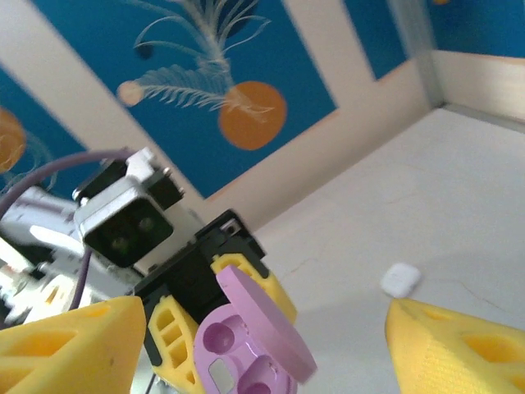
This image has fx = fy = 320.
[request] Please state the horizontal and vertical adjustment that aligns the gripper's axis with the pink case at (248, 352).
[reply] Left 0.7 cm; down 5.8 cm
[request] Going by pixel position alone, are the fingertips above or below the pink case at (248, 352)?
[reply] Above
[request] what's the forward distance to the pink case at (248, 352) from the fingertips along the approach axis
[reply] 3.1 cm
